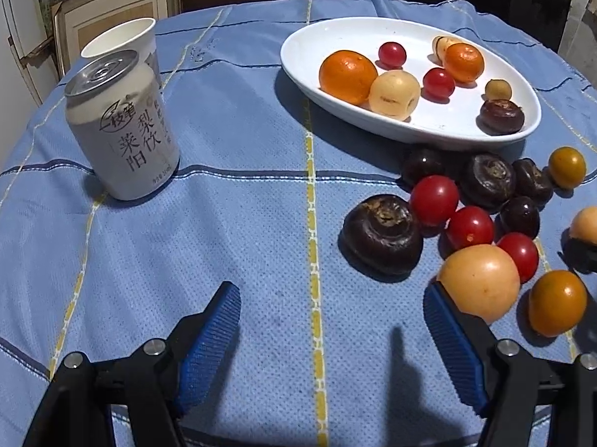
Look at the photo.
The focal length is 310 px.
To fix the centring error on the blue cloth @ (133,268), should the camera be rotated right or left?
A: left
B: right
A
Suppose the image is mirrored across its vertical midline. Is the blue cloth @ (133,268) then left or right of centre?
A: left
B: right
B
